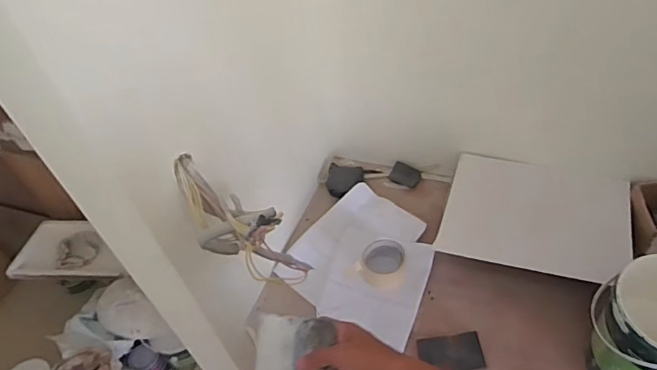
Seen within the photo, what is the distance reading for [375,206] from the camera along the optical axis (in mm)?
1096

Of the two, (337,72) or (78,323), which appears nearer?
(337,72)

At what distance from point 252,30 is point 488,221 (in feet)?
2.00

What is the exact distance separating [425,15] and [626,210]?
0.60 meters

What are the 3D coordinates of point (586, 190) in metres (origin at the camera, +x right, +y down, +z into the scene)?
(0.551, 0.012, 0.989)

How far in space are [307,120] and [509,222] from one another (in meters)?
0.51

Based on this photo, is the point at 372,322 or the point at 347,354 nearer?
the point at 347,354

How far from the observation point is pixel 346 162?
1248 millimetres

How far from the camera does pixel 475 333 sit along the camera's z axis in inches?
34.80

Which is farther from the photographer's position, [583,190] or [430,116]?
[430,116]

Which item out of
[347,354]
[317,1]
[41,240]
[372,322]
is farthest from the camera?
[41,240]

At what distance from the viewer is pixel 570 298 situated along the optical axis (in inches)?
34.03

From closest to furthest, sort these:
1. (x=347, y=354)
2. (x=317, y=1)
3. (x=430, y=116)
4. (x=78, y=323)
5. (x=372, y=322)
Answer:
1. (x=347, y=354)
2. (x=372, y=322)
3. (x=317, y=1)
4. (x=430, y=116)
5. (x=78, y=323)

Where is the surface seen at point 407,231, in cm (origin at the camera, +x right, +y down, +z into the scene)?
(17.6, 10.0, 104.6)

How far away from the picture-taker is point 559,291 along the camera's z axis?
2.879 feet

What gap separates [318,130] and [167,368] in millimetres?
1029

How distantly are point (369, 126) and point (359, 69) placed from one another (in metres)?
0.14

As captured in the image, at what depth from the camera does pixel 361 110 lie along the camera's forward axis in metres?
1.18

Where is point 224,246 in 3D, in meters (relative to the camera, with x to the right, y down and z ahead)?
(-0.151, 0.091, 0.738)

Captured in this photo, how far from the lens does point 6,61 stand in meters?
0.57

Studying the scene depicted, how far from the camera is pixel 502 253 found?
0.95 meters

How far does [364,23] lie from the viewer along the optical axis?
109.4 centimetres

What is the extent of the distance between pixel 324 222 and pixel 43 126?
59.8 cm
